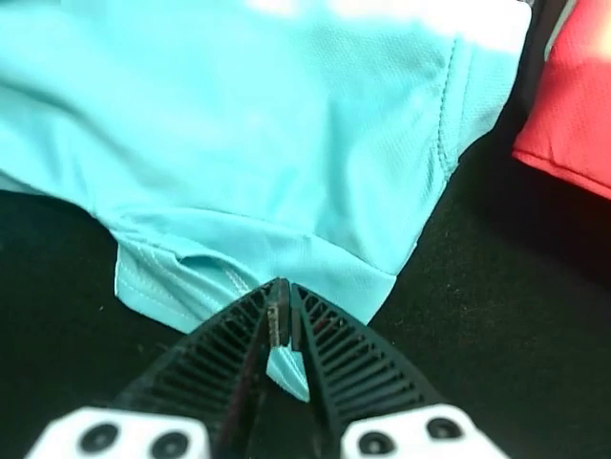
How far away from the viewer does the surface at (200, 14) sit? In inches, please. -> Close to 6.8 in.
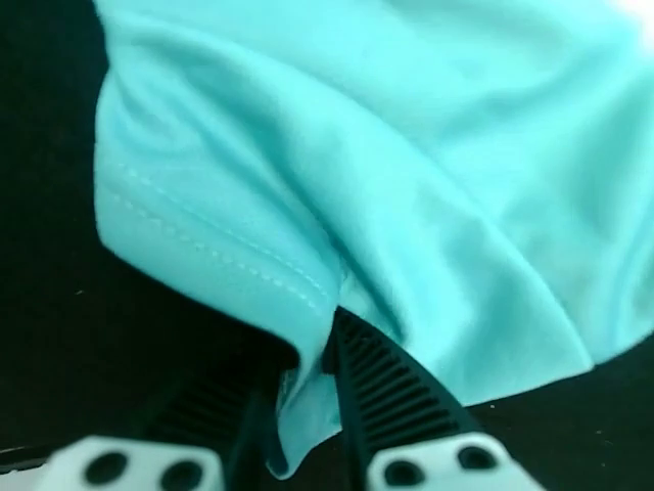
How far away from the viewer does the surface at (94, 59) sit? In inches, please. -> Close to 4.2 in.
